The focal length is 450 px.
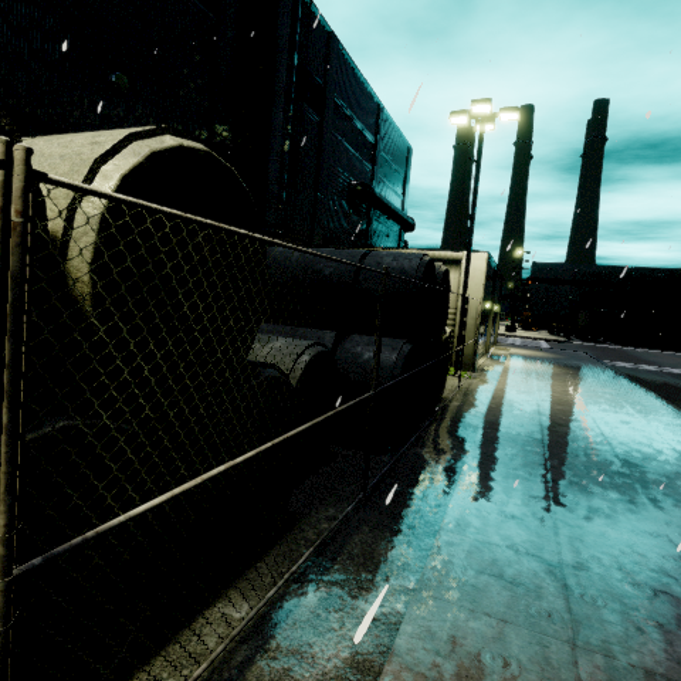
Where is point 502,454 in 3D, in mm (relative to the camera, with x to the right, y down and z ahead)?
(2869, 2000, 8242)

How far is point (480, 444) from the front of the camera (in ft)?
28.5

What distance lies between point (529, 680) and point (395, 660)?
0.93m

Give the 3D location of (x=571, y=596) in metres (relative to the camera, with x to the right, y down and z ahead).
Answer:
(2.09, 2.31, 4.30)

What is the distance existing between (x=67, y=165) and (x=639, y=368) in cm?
3366

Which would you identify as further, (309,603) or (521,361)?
(521,361)

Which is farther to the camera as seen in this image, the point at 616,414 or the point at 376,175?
the point at 376,175

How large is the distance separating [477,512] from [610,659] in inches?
89.3

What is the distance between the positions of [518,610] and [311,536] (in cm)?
215

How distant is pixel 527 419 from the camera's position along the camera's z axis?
1116 centimetres

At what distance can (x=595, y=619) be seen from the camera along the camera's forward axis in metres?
4.02

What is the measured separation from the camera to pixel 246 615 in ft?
12.5

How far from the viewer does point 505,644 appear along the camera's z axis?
360cm

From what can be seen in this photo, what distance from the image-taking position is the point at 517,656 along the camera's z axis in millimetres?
3496

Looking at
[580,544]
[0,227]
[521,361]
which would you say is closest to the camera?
[0,227]

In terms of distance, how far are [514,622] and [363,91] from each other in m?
27.8

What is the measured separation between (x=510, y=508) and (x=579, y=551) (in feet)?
3.27

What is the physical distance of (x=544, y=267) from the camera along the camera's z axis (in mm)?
73534

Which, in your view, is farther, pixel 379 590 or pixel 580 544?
pixel 580 544

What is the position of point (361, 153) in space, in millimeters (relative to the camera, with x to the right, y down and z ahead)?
(1225, -11322, 27057)

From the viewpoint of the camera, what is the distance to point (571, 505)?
6330mm

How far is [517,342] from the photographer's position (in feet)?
142

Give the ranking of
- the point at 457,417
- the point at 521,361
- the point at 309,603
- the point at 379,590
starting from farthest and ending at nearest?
the point at 521,361
the point at 457,417
the point at 379,590
the point at 309,603
